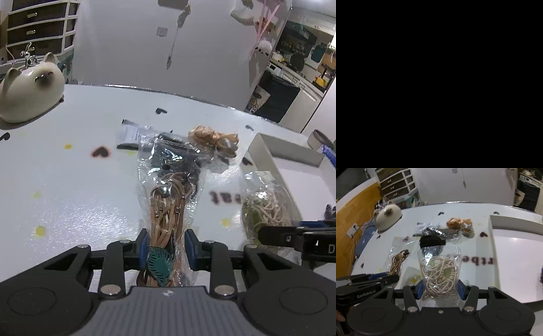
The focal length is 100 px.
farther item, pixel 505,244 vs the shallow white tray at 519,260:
pixel 505,244
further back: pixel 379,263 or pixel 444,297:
pixel 379,263
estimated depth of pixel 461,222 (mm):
311
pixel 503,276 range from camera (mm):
208
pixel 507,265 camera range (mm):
220
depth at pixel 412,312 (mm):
52
